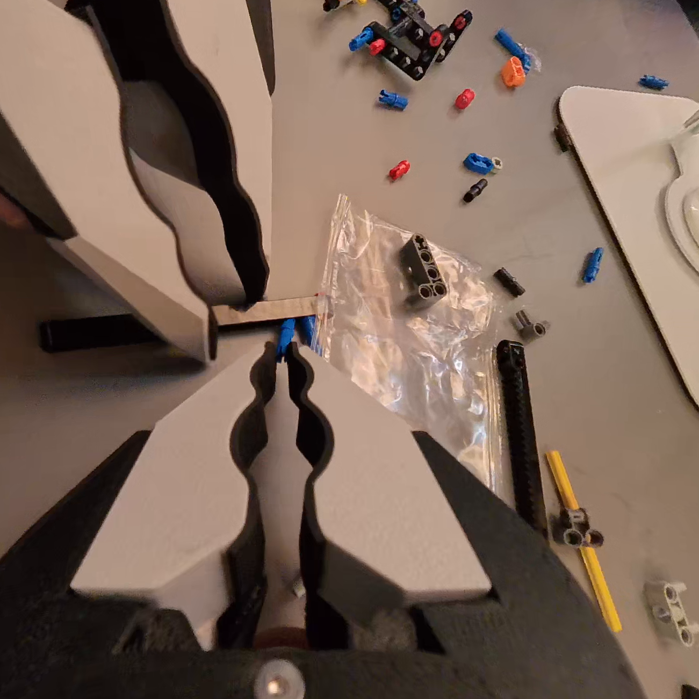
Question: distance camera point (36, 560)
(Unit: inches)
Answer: 2.2 inches.

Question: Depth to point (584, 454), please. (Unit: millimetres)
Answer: 212 millimetres.

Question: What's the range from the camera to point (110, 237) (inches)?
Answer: 3.8 inches.

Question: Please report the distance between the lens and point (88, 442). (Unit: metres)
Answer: 0.122 metres.

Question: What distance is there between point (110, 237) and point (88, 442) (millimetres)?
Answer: 67 millimetres.

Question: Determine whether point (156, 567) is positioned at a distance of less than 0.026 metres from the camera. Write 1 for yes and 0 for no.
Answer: 0

